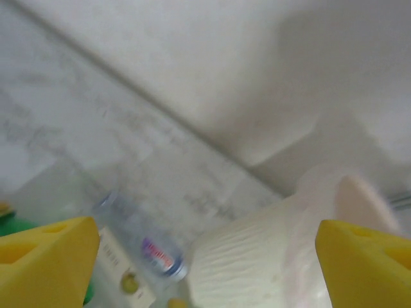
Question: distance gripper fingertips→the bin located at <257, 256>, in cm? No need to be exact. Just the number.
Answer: 26

